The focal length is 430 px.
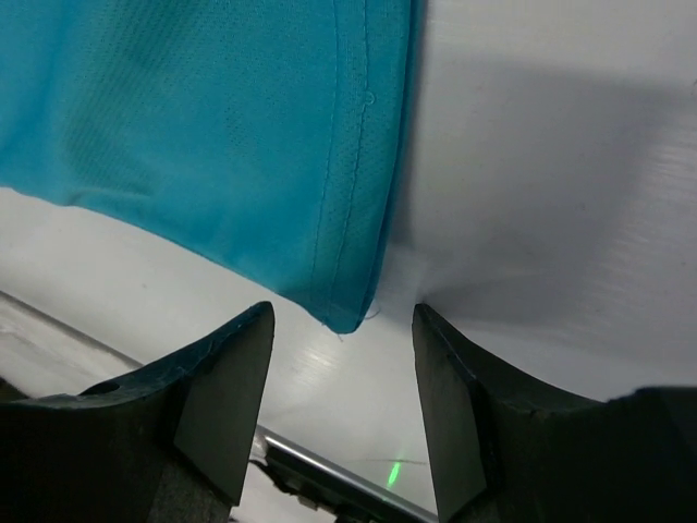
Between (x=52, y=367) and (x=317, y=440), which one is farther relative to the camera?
(x=52, y=367)

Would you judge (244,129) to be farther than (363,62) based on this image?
Yes

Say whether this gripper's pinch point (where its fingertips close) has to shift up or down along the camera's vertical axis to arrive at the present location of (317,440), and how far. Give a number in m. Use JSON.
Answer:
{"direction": "down", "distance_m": 0.106}

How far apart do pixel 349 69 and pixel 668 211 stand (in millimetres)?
76

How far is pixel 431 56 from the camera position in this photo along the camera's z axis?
0.296ft

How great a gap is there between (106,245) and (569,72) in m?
0.236

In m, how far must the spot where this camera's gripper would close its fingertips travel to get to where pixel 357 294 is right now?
0.012

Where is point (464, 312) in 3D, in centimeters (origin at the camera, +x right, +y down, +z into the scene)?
(3.5, 1.7, 13.9)

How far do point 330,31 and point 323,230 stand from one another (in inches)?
2.22

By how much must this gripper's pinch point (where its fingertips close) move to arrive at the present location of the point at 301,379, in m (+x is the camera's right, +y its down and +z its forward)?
(-0.026, 0.048, 0.086)

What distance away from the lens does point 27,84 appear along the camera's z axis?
0.513 feet

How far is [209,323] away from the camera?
0.788 feet

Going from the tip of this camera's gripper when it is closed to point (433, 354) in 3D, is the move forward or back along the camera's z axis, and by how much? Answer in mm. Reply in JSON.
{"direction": "back", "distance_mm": 41}

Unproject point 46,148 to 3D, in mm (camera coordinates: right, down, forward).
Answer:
(-129, -45, 174)

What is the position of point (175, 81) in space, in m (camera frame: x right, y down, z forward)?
(-0.053, -0.052, 0.124)

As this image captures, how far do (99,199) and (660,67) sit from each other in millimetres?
198

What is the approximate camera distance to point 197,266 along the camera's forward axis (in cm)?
20.1

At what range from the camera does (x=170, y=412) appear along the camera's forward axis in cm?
7.1

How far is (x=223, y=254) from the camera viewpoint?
0.167 m

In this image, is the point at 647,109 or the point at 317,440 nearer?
the point at 647,109

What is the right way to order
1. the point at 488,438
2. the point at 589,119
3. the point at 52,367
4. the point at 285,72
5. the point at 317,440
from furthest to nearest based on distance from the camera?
the point at 52,367, the point at 317,440, the point at 285,72, the point at 589,119, the point at 488,438

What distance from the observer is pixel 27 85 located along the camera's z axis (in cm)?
15.7

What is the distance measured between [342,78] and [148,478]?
0.087 meters

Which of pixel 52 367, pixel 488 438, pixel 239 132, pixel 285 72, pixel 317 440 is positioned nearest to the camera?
pixel 488 438

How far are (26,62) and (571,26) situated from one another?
0.174 meters

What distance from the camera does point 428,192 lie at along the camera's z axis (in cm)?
11.4

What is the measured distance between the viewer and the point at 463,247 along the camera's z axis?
12.1cm
